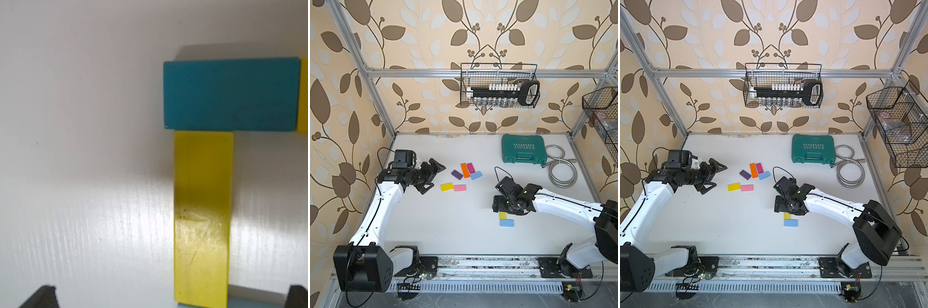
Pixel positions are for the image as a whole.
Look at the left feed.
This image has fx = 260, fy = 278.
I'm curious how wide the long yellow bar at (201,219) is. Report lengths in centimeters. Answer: 2.9 centimeters
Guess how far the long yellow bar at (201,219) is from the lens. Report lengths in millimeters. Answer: 132 millimeters
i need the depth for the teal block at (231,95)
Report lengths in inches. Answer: 4.6 inches
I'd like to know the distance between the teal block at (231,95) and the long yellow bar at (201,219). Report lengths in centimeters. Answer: 5.9 centimeters
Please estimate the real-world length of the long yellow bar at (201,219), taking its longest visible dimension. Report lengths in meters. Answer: 0.089 meters
